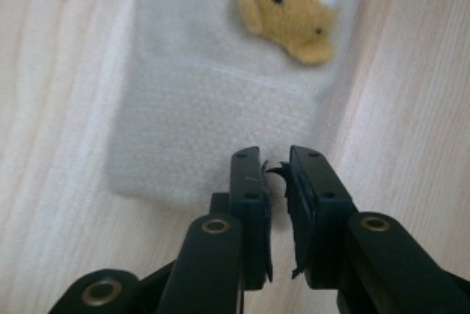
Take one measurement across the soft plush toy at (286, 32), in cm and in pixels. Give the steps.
Real span ≈ 3.4 cm
Edges: (250, 32), (329, 32)
Span in pixels = 329 - 250 = 79 px
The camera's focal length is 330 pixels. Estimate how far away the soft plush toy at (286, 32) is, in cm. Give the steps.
Depth = focal length × real span / span in pixels = 330 × 3.4 / 79 = 14.2 cm
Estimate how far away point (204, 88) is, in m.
0.14
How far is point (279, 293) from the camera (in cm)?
15.0
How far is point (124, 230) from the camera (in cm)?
14.7
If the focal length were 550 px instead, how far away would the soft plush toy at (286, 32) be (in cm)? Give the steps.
Depth = focal length × real span / span in pixels = 550 × 3.4 / 79 = 23.7 cm
